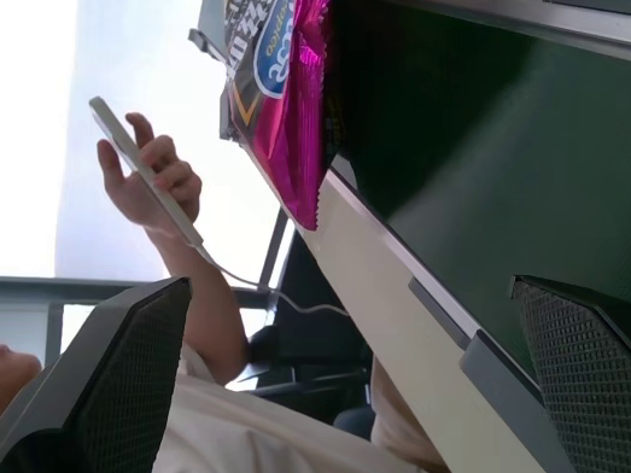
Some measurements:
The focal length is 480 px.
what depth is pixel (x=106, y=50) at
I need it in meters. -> I'd say 0.870 meters.
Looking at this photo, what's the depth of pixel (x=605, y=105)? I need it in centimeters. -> Estimated at 11.4 centimeters.
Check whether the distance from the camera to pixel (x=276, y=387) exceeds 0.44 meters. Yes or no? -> Yes
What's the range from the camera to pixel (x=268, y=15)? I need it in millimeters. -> The camera is 211 millimeters from pixel (x=268, y=15).
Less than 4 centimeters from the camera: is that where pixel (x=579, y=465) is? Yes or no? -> No
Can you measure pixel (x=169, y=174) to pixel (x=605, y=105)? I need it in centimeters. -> Just about 44.1 centimeters.
